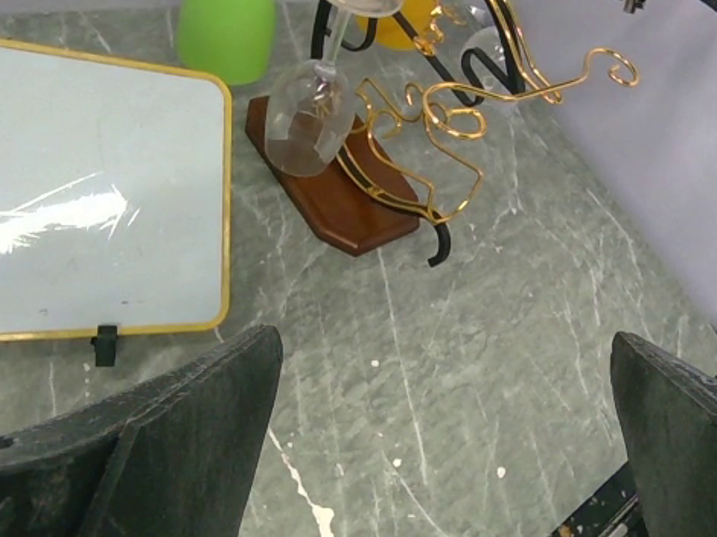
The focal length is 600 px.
(1) What left-right shift would put the TCP in line with the stem located at <344, 17>?
Solution: left: 3.1 inches
(2) How far away along the pointing direction is the stem located at <344, 17> from the gripper fingertips?
Solution: 12.6 inches
